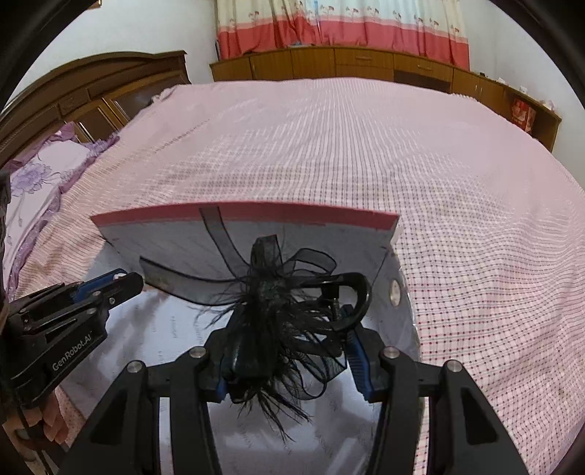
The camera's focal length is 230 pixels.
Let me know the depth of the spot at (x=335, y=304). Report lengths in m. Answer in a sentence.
The depth is 0.111 m.
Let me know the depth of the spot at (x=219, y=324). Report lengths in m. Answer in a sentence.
The depth is 0.168 m.
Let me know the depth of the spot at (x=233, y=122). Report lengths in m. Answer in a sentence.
The depth is 0.481 m.
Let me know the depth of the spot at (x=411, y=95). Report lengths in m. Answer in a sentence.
The depth is 0.594 m.
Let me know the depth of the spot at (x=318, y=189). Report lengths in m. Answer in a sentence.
The depth is 0.258 m.
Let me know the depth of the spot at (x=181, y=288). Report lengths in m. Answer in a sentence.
The depth is 0.194 m.
